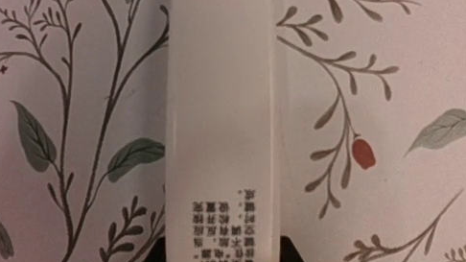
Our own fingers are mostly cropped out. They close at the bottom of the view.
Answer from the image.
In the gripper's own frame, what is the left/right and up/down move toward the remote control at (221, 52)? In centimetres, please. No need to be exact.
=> Left by 0 cm, then up by 6 cm.
